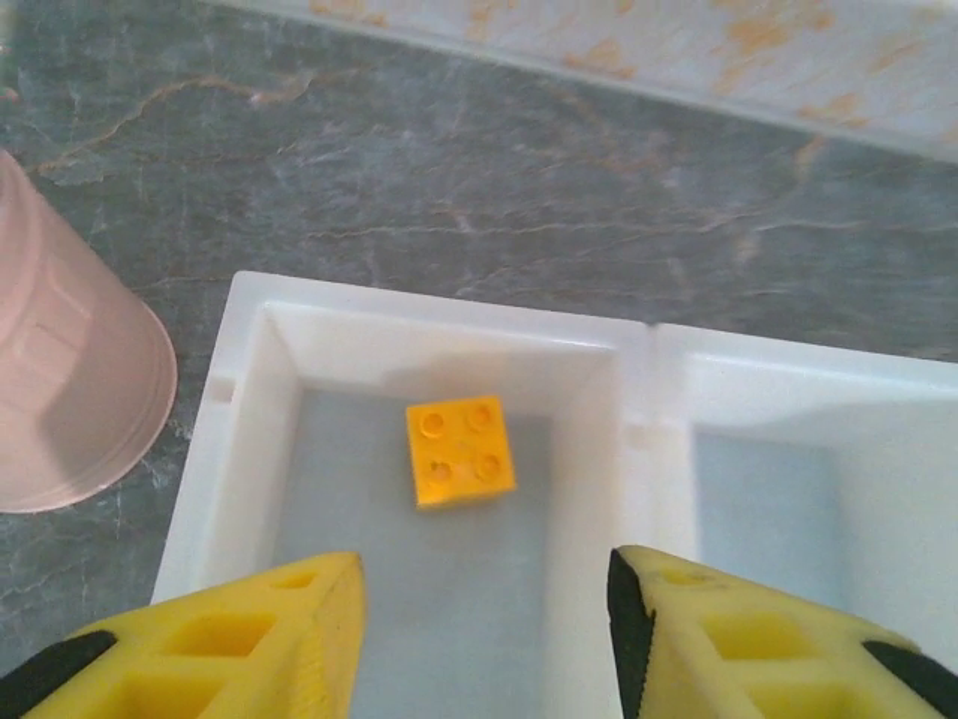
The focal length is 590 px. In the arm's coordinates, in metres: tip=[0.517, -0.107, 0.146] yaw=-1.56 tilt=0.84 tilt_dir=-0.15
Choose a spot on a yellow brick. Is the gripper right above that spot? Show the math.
Yellow brick: at (460, 453)
Going straight down, the gripper lands at: (421, 586)
Gap right in the picture ≈ 0.008 m
Gap up in the picture ≈ 0.039 m
Picture right, in the arm's axes = (cos(yaw), sin(yaw)) = (cos(-1.56), sin(-1.56)) = (0.011, -1.000)
Picture up, in the arm's axes = (-sin(yaw), cos(yaw)) = (1.000, 0.011)
Move = gap right × picture right + gap up × picture up = 0.008 × (0.011, -1.000) + 0.039 × (1.000, 0.011) = (0.039, -0.008) m
Goal = tip + move = (0.517, -0.107) + (0.039, -0.008) = (0.556, -0.115) m
Distance to move = √(0.039² + (-0.008)²) = 0.040 m
Lined up (within 0.02 m)? 0.040 ≥ 0.02, so no
